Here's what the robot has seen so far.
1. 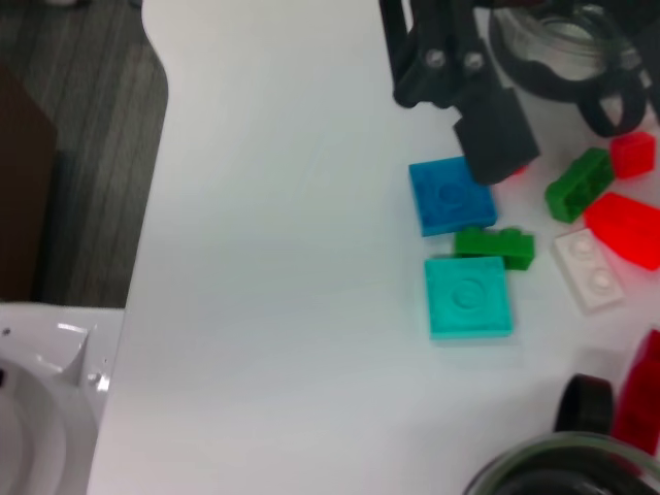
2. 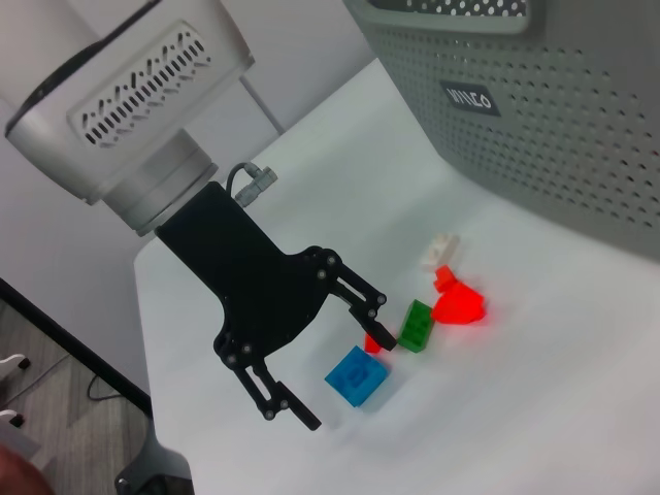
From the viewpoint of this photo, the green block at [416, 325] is 402mm away.
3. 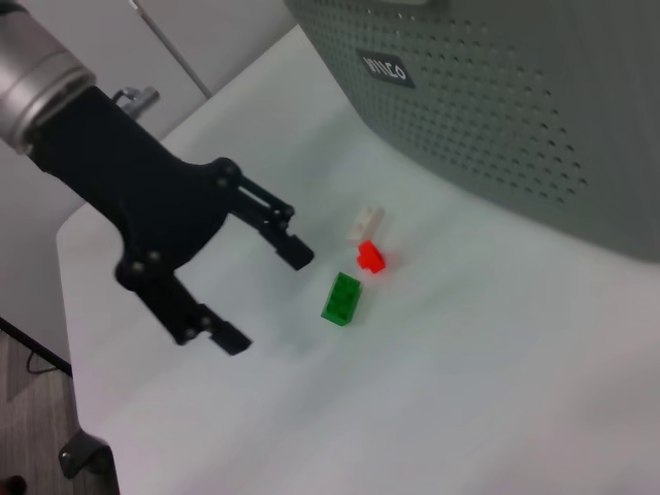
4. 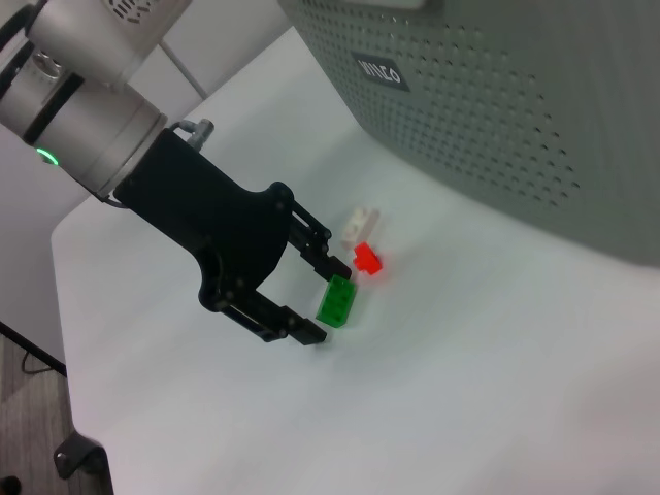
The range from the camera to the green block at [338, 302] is 397mm.
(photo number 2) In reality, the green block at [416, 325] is 18mm wide.
